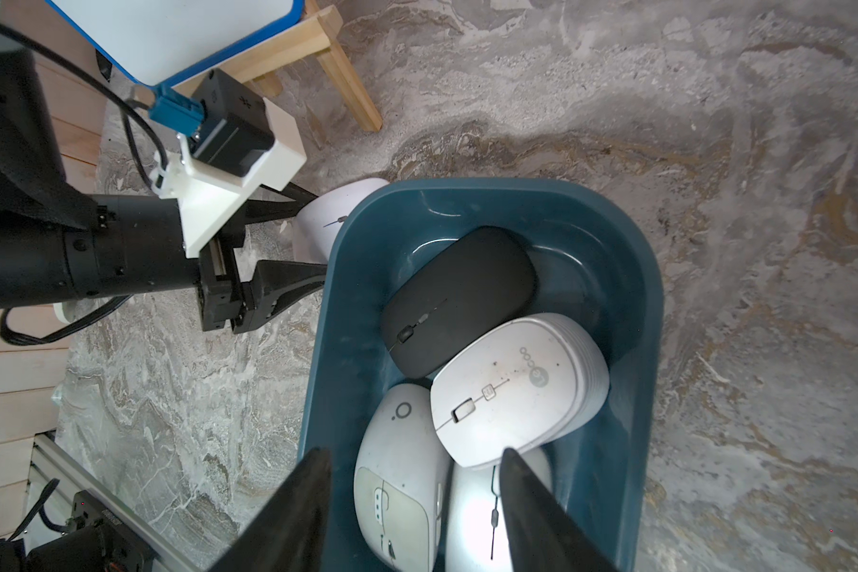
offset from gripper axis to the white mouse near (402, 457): left: 0.3 in and down: 3.5 in
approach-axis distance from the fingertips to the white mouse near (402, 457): 2.7 in
